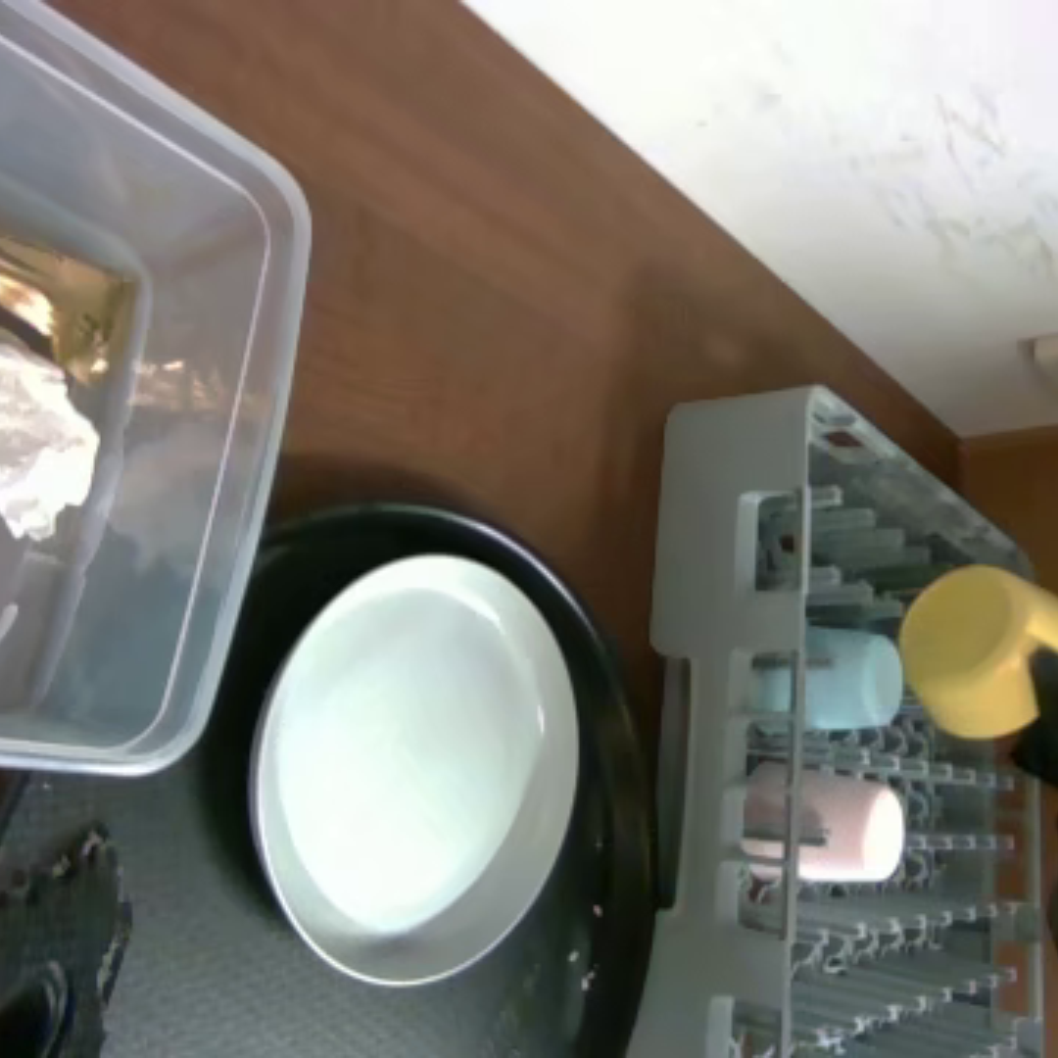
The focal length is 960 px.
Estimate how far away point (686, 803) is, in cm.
55.8
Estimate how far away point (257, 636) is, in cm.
38.8
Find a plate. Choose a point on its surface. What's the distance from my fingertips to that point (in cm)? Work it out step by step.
Where the fingertips would meet: at (586, 869), depth ≈ 9.5 cm
Plate: at (412, 739), depth ≈ 44.5 cm
Ahead = object depth - fingertip depth = 44.5 - 9.5 = 35.0 cm
Right of the fingertips ≈ -8.4 cm
Down from the fingertips ≈ 6.3 cm
Total distance = sqrt(ahead^2 + right^2 + down^2) = sqrt(35.0^2 + (-8.4)^2 + 6.3^2) = 36.5 cm
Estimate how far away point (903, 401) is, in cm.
98.5
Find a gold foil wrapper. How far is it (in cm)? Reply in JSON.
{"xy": [69, 298], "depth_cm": 31.4}
